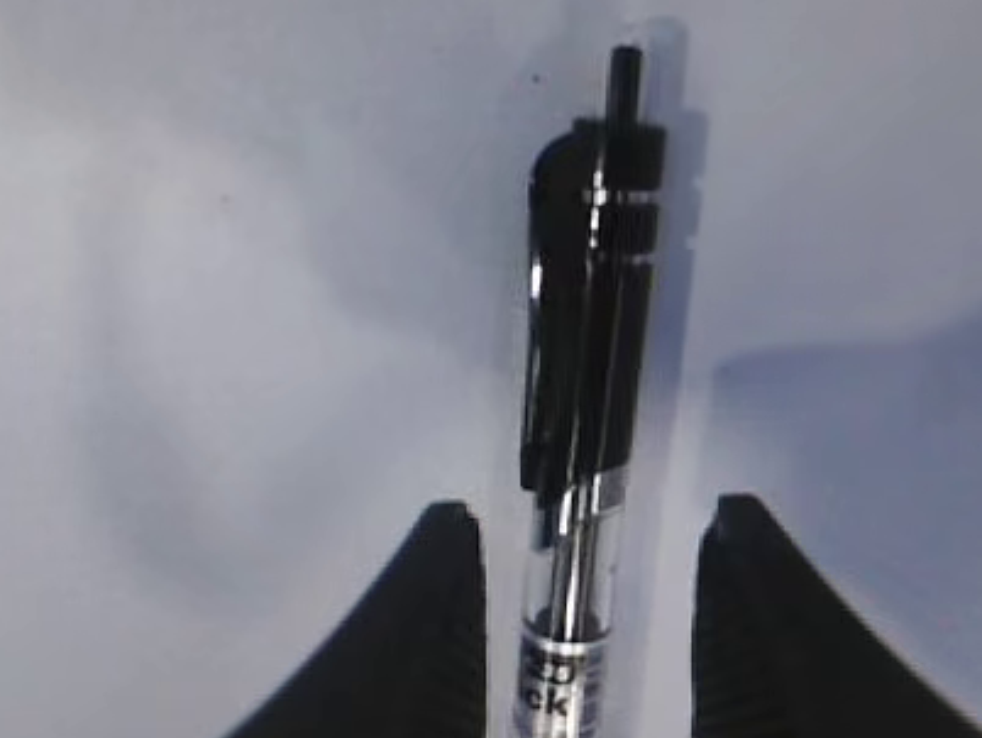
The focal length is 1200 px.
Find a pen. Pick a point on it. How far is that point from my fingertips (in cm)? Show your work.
Where the fingertips would meet: pixel (578, 534), depth ≈ 12.1 cm
Pen: pixel (587, 475), depth ≈ 14.6 cm
Forward = object depth - fingertip depth = 14.6 - 12.1 = 2.5 cm
Right of the fingertips ≈ 0.1 cm
Down from the fingertips ≈ -0.2 cm
Distance = √(forward² + right² + down²) = √(2.5² + 0.1² + (-0.2)²) = 2.5 cm
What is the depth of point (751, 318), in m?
0.151
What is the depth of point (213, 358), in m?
0.163
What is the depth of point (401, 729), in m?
0.078
